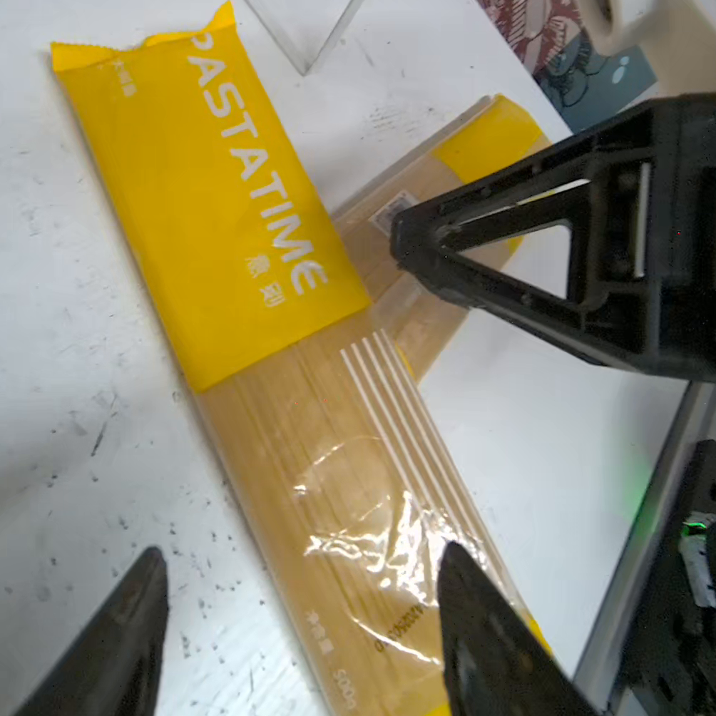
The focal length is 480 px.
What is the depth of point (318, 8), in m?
0.35
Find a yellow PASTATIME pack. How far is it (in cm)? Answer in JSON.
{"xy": [249, 274], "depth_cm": 19.7}
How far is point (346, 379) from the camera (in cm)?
19.5
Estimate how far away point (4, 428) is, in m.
0.16
